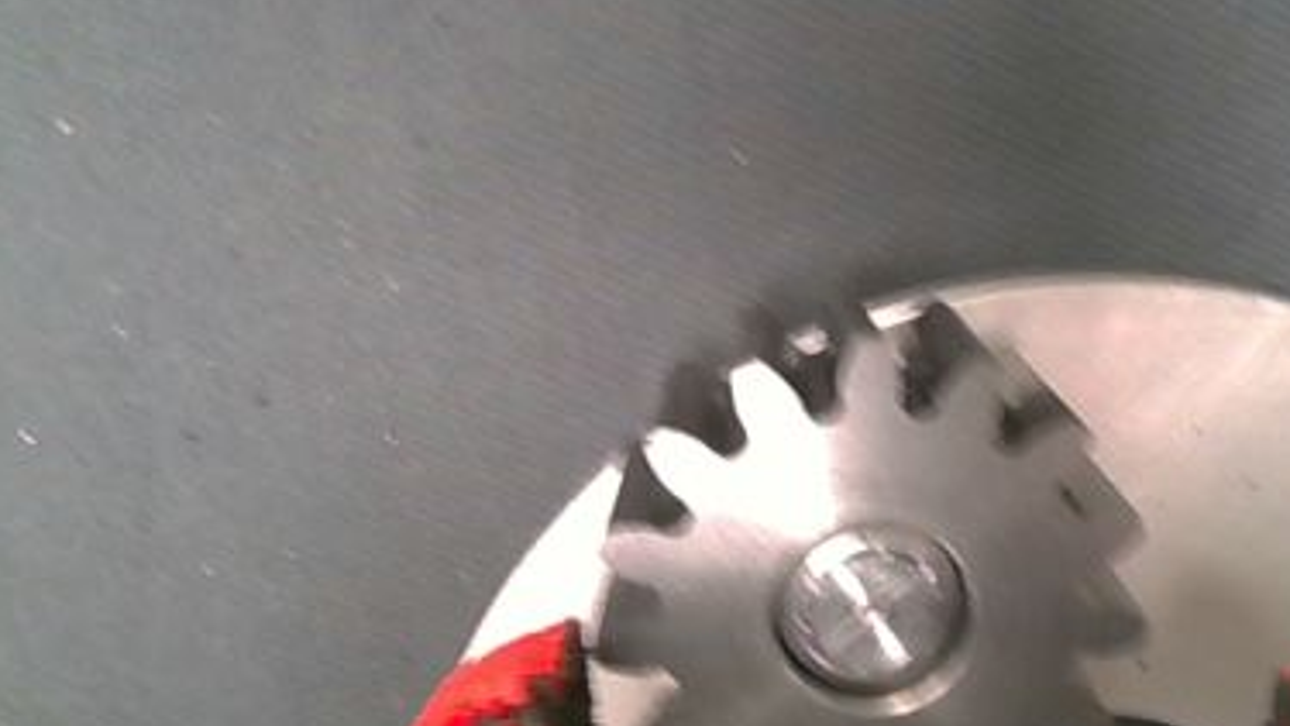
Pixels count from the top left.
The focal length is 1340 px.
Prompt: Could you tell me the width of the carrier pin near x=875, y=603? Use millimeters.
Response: That'd be about 13mm.

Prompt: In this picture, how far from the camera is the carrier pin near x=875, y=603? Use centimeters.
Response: 9.5cm.

